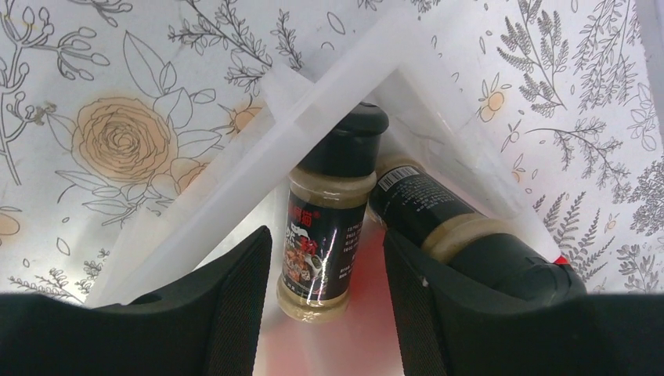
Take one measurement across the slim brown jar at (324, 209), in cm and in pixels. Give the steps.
Physical size ≈ 3.2 cm
Endpoints: (289, 201), (363, 218)
Apparent size = √((363 - 289)² + (218 - 201)²) = 76 px
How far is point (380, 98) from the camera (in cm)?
16.4
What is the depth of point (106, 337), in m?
0.045
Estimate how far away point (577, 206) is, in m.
0.248
